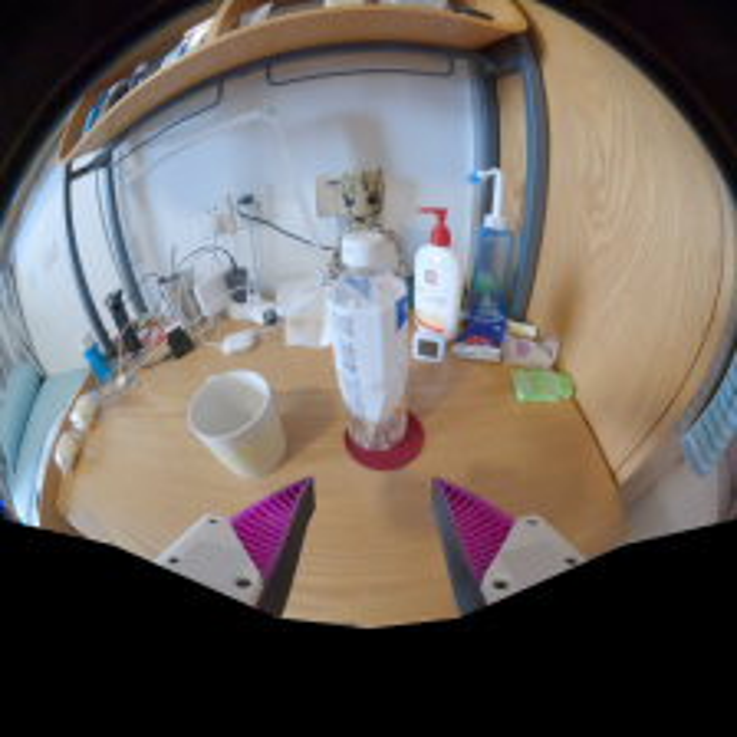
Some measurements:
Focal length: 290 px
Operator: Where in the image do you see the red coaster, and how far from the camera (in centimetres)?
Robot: 399,455, 28.3 cm
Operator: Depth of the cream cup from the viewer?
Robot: Estimated at 29.9 cm.
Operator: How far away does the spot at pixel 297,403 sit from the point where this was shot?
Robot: About 35.1 cm.
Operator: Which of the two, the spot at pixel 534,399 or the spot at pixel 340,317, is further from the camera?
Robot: The spot at pixel 534,399, by depth.
